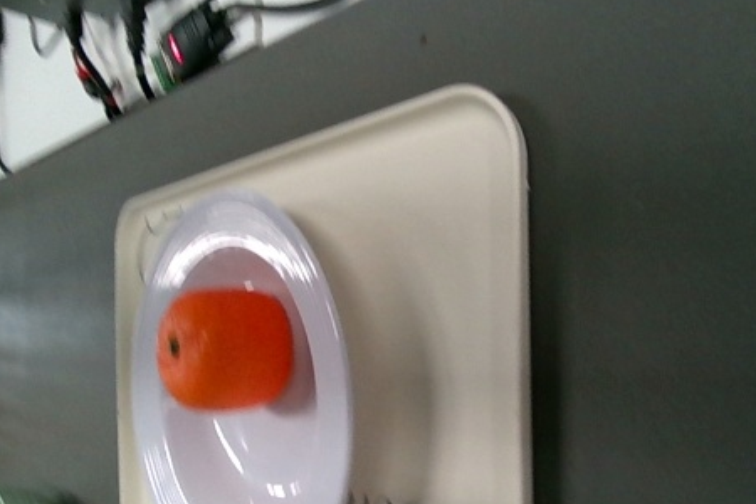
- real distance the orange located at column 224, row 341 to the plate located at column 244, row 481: 4.5 inches
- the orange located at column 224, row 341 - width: 2.7 inches
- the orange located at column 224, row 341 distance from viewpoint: 12.8 inches
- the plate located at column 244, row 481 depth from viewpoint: 15.7 inches
